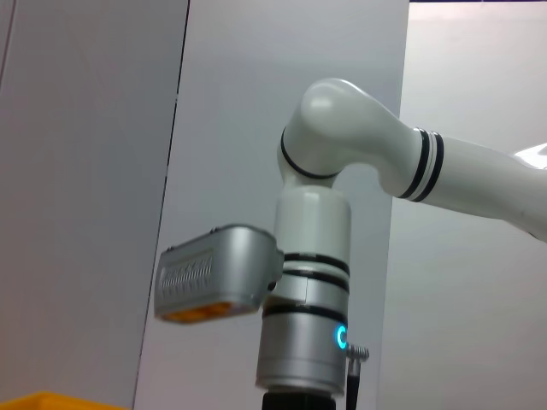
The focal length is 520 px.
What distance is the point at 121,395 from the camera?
0.85 m

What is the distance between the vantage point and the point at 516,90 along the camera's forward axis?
2248 mm

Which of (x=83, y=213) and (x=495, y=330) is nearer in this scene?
(x=83, y=213)

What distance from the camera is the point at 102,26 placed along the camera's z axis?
0.72m

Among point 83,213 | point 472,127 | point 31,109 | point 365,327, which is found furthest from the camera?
point 472,127

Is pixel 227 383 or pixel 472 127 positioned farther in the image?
pixel 472 127

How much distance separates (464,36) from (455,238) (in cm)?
90.0

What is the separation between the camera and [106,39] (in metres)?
0.73

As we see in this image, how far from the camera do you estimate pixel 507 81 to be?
2258 millimetres

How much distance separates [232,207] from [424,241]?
1699mm

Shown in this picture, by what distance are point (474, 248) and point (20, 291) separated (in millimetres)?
2142

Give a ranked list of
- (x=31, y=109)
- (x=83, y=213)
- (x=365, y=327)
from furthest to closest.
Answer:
(x=365, y=327) → (x=83, y=213) → (x=31, y=109)

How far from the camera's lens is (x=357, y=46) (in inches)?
35.53

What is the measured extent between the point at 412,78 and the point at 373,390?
1.82 m

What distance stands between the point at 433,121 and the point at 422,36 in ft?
1.29

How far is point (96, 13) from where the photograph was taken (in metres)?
0.70

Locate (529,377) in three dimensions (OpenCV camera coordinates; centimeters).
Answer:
(111.6, 73.0, 224.4)

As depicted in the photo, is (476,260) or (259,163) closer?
(259,163)

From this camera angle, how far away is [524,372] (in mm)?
2247

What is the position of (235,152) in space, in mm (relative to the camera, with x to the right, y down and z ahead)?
(-57, -98, 921)

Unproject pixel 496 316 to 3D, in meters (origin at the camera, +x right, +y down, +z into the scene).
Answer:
(1.005, 0.481, 2.316)

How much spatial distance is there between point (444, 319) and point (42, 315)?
6.778 feet

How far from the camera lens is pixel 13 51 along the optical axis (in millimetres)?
566
